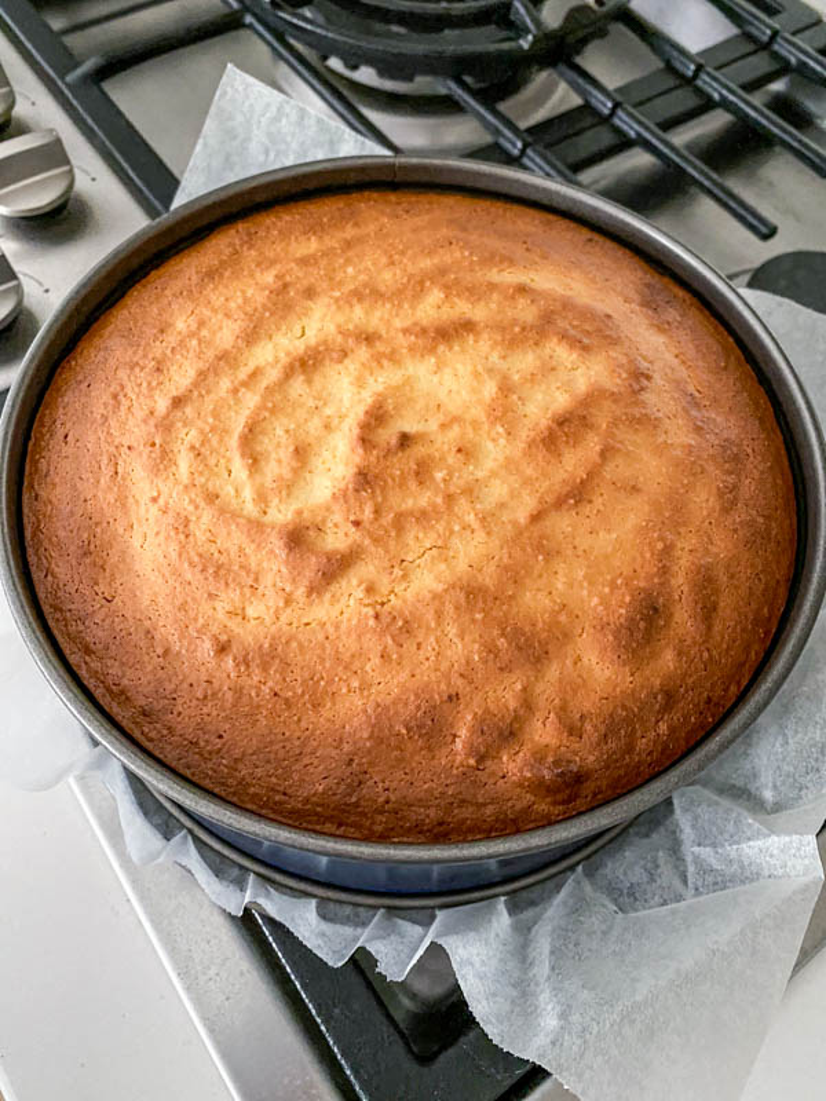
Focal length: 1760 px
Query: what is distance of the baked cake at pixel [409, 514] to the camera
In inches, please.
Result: About 20.5 in.
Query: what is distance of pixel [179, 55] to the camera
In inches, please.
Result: About 28.8 in.
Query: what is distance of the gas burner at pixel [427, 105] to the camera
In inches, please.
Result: About 28.1 in.
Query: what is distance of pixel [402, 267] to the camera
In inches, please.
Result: About 22.5 in.
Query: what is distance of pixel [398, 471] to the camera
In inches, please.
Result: About 20.7 in.
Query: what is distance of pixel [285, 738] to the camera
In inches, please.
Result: About 20.0 in.
